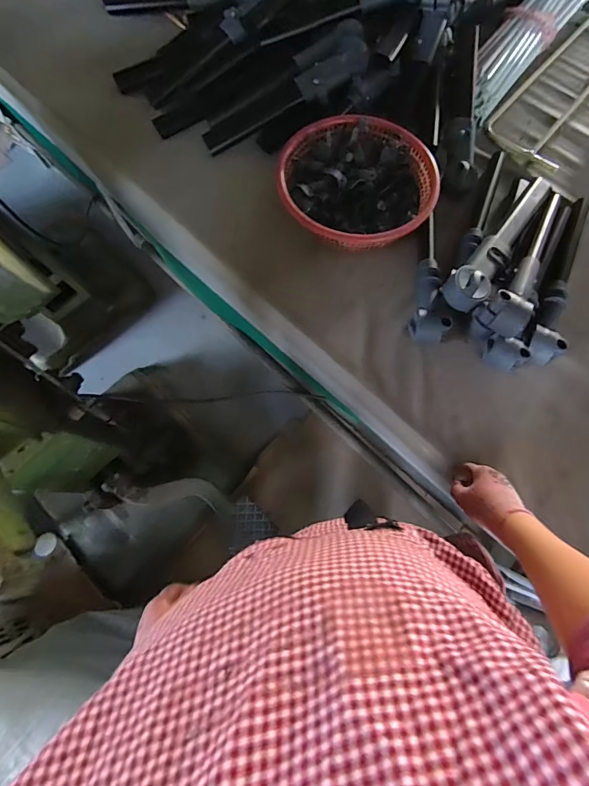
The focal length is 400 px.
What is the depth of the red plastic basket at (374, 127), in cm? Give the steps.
Edges: (276, 182), (440, 182)
Real span ≈ 32.7 cm
Span in pixels = 440 - 276 = 164 px
Distance = focal length · real span / span in pixels = 400 · 32.7 / 164 = 79.8 cm
